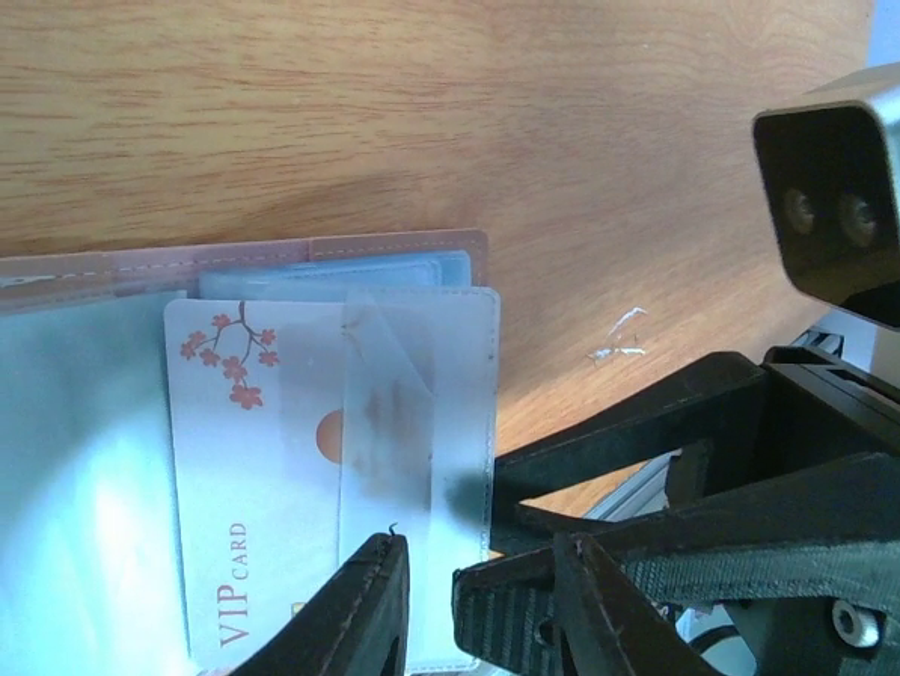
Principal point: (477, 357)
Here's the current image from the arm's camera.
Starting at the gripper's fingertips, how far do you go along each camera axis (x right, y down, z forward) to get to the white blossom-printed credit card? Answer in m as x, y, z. (-0.046, -0.029, 0.027)
